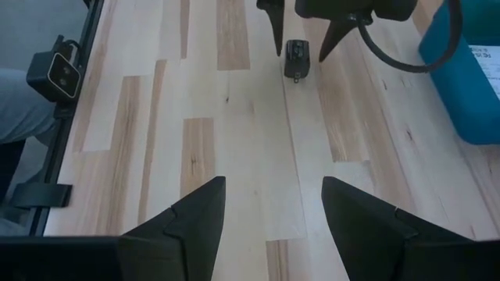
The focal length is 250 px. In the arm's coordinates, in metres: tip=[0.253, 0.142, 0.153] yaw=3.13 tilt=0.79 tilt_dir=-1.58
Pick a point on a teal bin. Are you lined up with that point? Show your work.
Teal bin: pixel (469, 97)
Going straight down, the gripper lands at: (261, 228)
Gap right in the picture ≈ 0.240 m
Gap up in the picture ≈ 0.139 m
Picture right, in the arm's axes = (cos(yaw), sin(yaw)) = (cos(3.13), sin(3.13)) = (-1.000, 0.012)
Picture up, in the arm's axes = (-sin(yaw), cos(yaw)) = (-0.012, -1.000)
Move = gap right × picture right + gap up × picture up = 0.240 × (-1.000, 0.012) + 0.139 × (-0.012, -1.000) = (-0.242, -0.136) m
Target = tip + move = (0.253, 0.142) + (-0.242, -0.136) = (0.011, 0.006) m
Distance to move = √((-0.242)² + (-0.136)²) = 0.278 m
Lined up (within 0.02 m)? 0.278 ≥ 0.02, so no
